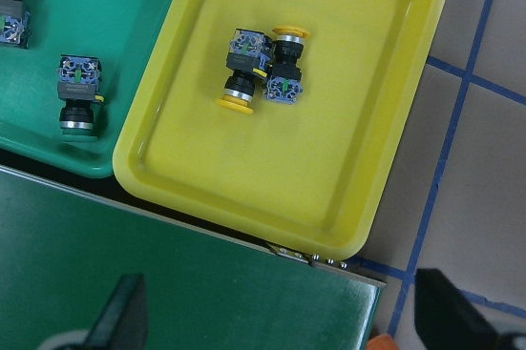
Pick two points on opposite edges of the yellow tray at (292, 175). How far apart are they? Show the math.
Physical span ≈ 25.9 cm
Edges: (162, 28), (409, 110)
Span in pixels = √((409 - 162)² + (110 - 28)²) = 260 px
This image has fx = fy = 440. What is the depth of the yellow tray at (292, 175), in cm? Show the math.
Distance = focal length · physical span / span in pixels = 440 · 25.9 / 260 = 43.8 cm
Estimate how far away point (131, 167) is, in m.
0.41
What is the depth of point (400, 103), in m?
0.46
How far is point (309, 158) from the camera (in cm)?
46.4
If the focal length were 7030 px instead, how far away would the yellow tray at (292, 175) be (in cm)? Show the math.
Distance = focal length · physical span / span in pixels = 7030 · 25.9 / 260 = 700.3 cm
